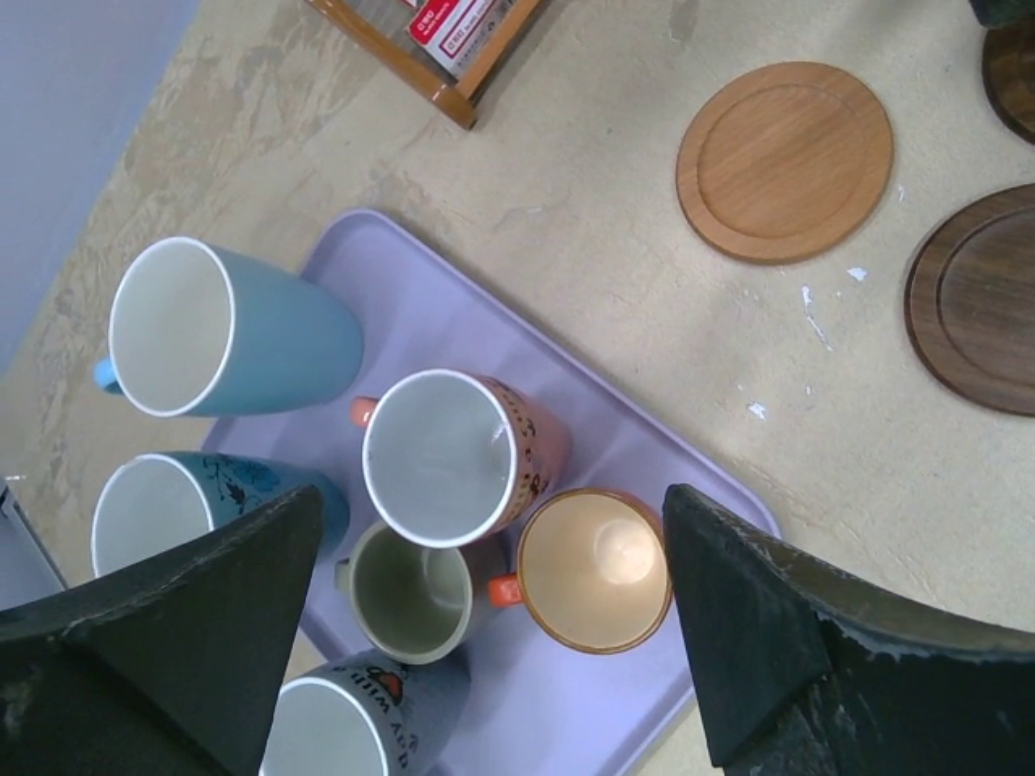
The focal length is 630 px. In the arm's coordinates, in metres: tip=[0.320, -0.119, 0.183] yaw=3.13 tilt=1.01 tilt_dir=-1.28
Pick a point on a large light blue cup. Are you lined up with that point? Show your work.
Large light blue cup: at (267, 362)
Going straight down, the gripper lands at: (625, 485)
Offset right in the image ≈ -0.158 m
Offset up in the image ≈ 0.055 m
Image right, in the arm's axes = (cos(yaw), sin(yaw)) = (cos(3.13), sin(3.13)) = (-1.000, 0.012)
Image up, in the arm's axes = (-sin(yaw), cos(yaw)) = (-0.012, -1.000)
Move = offset right · image right + offset up · image up = -0.158 · (-1.000, 0.012) + 0.055 · (-0.012, -1.000) = (0.157, -0.057) m
Target = tip + move = (0.320, -0.119) + (0.157, -0.057) = (0.477, -0.176) m
Length of the move = √(0.157² + (-0.057)²) = 0.167 m
Lined up (within 0.02 m)? 0.167 ≥ 0.02, so no
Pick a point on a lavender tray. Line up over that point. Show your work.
Lavender tray: at (552, 710)
Going straight down, the gripper lands at: (625, 485)
Offset right in the image ≈ -0.055 m
Offset up in the image ≈ -0.112 m
Image right, in the arm's axes = (cos(yaw), sin(yaw)) = (cos(3.13), sin(3.13)) = (-1.000, 0.012)
Image up, in the arm's axes = (-sin(yaw), cos(yaw)) = (-0.012, -1.000)
Move = offset right · image right + offset up · image up = -0.055 · (-1.000, 0.012) + (-0.112) · (-0.012, -1.000) = (0.056, 0.111) m
Target = tip + move = (0.320, -0.119) + (0.056, 0.111) = (0.376, -0.008) m
Length of the move = √(0.056² + 0.111²) = 0.124 m
Already lined up (within 0.02 m)? 0.124 ≥ 0.02, so no
